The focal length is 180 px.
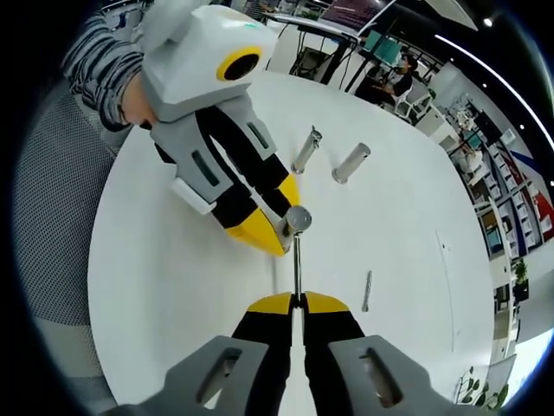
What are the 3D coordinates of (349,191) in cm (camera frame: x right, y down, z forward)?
(8.7, -3.0, 25.1)

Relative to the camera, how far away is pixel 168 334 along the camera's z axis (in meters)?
0.11

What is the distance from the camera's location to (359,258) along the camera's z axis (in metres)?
0.21

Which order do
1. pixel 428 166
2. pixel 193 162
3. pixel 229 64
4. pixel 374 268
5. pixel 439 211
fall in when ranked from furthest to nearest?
1. pixel 428 166
2. pixel 439 211
3. pixel 374 268
4. pixel 193 162
5. pixel 229 64

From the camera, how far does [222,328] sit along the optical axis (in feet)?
0.43

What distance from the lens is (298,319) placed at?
6.12 inches

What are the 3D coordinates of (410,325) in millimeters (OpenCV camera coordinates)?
(179, 165, 184)

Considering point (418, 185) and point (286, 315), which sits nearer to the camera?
point (286, 315)

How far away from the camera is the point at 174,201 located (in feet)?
0.55

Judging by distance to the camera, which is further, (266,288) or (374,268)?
(374,268)

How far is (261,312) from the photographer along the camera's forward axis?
0.266ft

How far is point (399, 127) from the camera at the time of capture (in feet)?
1.56

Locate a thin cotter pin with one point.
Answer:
(297, 265)

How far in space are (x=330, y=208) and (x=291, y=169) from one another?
2.78 inches

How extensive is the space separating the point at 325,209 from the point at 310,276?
85 millimetres

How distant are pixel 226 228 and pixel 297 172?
141 millimetres

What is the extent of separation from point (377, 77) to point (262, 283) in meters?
2.41

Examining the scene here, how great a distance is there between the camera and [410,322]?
0.19m
